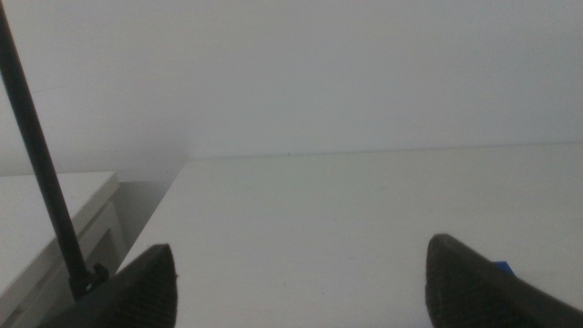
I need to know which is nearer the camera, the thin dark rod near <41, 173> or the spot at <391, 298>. spot at <391, 298>
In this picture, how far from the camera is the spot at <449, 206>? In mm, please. 482
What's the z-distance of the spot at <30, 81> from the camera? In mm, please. 614
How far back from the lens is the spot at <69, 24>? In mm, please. 574
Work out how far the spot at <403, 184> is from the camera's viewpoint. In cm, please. 54.0
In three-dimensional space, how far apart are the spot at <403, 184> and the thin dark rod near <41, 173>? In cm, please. 41.8
